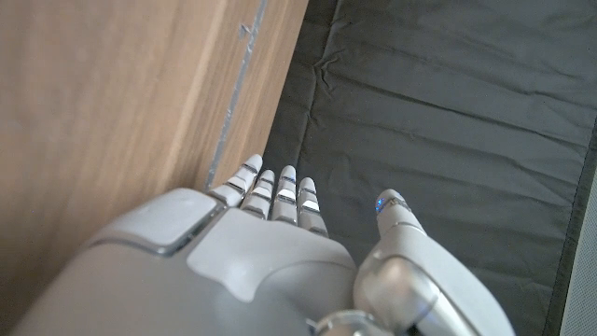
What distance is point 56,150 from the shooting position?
88 millimetres

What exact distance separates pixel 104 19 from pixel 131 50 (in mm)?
16

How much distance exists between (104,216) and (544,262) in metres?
0.887

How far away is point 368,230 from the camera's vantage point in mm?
543

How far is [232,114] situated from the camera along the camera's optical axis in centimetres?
25.7

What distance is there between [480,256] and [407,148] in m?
0.325

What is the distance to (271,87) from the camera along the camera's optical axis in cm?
40.2

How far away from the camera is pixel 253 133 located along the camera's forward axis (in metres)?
0.364

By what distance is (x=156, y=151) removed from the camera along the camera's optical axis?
145 mm

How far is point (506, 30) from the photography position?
56.0 centimetres

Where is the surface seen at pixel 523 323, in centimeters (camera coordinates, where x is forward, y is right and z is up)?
(54.3, 58.1, -35.9)

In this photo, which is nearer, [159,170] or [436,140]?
[159,170]

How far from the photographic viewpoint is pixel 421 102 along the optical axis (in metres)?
0.554

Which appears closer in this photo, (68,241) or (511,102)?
(68,241)

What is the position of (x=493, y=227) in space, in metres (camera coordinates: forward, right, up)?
(0.548, 0.508, -0.127)

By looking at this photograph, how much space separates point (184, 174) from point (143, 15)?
113mm

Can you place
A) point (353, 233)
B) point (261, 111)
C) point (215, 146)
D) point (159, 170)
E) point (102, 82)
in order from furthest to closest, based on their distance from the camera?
point (353, 233) > point (261, 111) > point (215, 146) > point (159, 170) > point (102, 82)

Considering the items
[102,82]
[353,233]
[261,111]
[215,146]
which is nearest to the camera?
[102,82]

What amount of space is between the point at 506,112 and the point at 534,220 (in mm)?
275

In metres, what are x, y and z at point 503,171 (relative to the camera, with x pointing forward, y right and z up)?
(0.551, 0.535, 0.010)

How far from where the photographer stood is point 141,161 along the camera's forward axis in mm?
135

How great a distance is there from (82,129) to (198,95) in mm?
92
